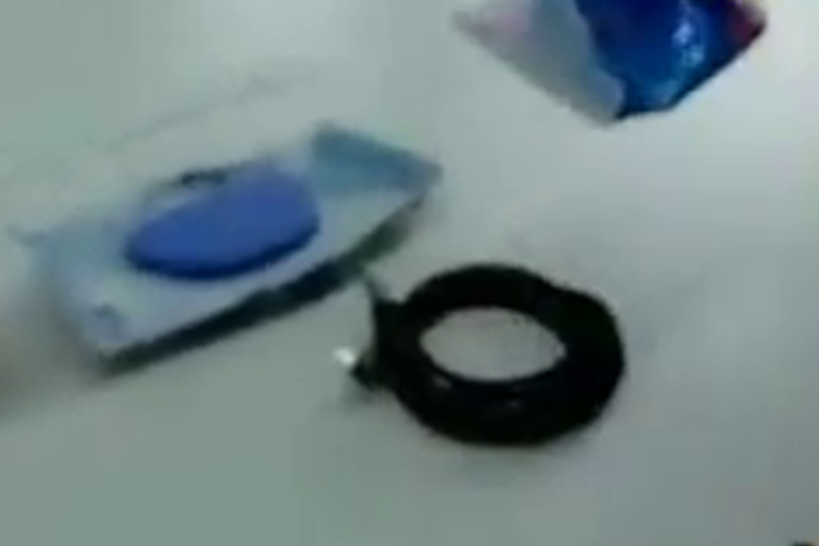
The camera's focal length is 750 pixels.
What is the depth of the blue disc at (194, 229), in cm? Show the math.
Physical size ≈ 10.1 cm
Edges: (128, 243), (317, 206)
Apparent size = sqrt((317 - 128)^2 + (243 - 206)^2) = 193 px
Distance = focal length * physical size / apparent size = 750 * 10.1 / 193 = 39.2 cm
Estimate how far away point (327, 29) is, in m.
0.669
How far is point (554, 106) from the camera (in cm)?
54.1
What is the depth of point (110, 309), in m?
0.319
